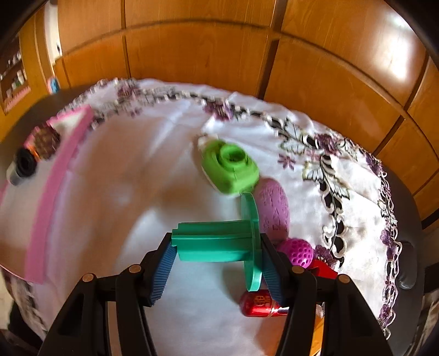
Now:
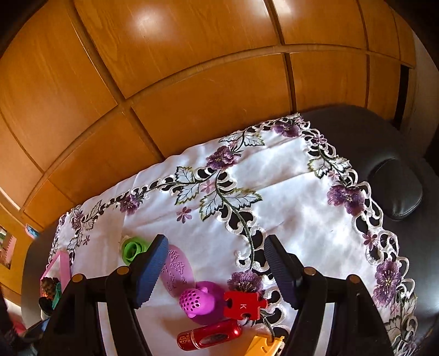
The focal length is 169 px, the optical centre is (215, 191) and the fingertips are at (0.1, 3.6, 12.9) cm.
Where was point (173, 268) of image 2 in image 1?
[280, 206]
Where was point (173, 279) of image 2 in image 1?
[277, 218]
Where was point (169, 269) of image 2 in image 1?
[275, 204]
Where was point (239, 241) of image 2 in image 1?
[328, 220]
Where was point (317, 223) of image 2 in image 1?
[373, 246]
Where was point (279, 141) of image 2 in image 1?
[366, 168]
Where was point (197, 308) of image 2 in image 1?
[307, 264]
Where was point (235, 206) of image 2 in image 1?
[331, 189]
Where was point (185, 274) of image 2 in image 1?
[287, 220]
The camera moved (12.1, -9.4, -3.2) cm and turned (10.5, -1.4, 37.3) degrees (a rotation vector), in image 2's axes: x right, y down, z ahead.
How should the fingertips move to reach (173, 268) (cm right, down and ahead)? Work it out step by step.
In image 1: (280, 206)
Lens distortion: large, but it has little effect on this depth
With the camera's turn undone = (280, 206) rotated by (-10.5, 1.4, -37.3) degrees = (291, 191)
Shift in x = 291 - 173 = 118 px
Pixels from centre = 291 - 215 = 76 px
Depth = (focal length × move right - pixels from centre × move ahead) / shift = (169 × 12.1 - 76 × (-3.2)) / 118 = (2044.9 - (-243.2)) / 118 = 2288.1 / 118 = 19.4 cm
Right of the camera ≈ -5.3 cm
Down from the camera ≈ 9.8 cm
From the fingertips = (right, down, depth) - fingertips = (-5.3, 9.8, 19.4) - (0.1, 3.6, 12.9) = (-5.4, 6.2, 6.5) cm
Between the fingers? no
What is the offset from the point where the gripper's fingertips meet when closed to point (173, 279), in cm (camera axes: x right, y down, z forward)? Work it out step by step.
In image 1: (277, 218)
Lens distortion: large, but it has little effect on this depth
With the camera's turn undone = (277, 218) rotated by (-10.5, 1.4, -37.3) degrees = (297, 202)
Shift in x = 297 - 173 = 124 px
Pixels from centre = 297 - 215 = 82 px
Depth = (focal length × move right - pixels from centre × move ahead) / shift = (169 × 12.1 - 82 × (-3.2)) / 124 = (2044.9 - (-262.4)) / 124 = 2307.3 / 124 = 18.6 cm
Right of the camera ≈ -5.2 cm
Down from the camera ≈ 11.0 cm
From the fingertips = (right, down, depth) - fingertips = (-5.2, 11.0, 18.6) - (0.1, 3.6, 12.9) = (-5.3, 7.4, 5.7) cm
Between the fingers? no
